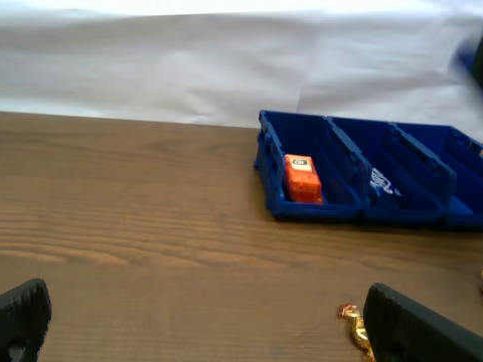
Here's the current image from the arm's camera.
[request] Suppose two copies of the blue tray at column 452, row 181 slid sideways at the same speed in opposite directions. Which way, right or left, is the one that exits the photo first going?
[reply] Right
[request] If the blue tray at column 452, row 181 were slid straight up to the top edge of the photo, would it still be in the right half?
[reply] Yes
